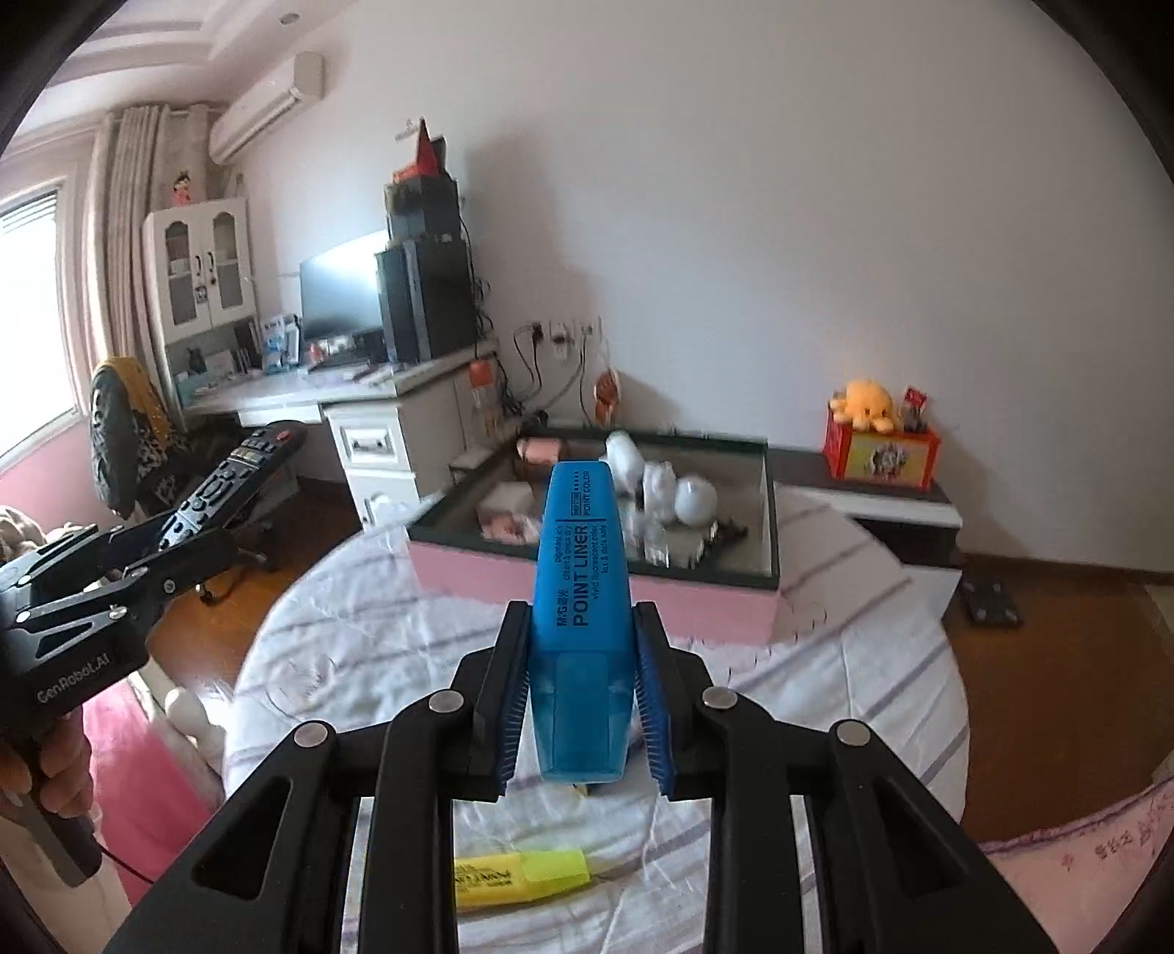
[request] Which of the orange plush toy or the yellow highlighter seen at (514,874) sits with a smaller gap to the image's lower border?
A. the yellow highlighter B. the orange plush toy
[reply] A. the yellow highlighter
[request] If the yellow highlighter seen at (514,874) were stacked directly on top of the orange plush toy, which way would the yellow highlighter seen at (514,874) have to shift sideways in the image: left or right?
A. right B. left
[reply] A. right
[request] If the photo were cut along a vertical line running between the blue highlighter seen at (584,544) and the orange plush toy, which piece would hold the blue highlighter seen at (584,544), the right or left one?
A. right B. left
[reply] B. left
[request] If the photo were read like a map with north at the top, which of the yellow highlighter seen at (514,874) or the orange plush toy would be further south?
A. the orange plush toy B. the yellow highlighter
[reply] B. the yellow highlighter
